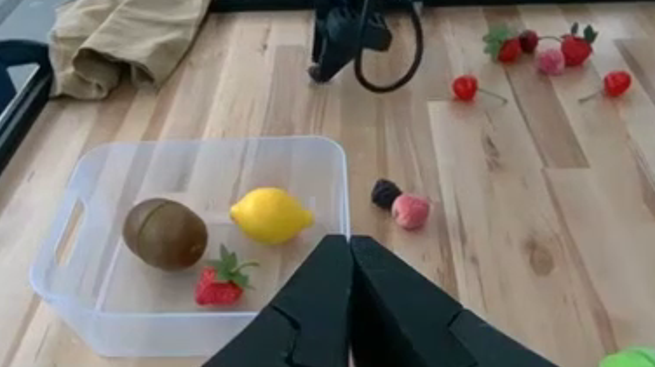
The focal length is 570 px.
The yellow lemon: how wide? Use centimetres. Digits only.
5.0
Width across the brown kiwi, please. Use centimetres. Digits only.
6.3
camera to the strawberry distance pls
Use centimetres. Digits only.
41.5
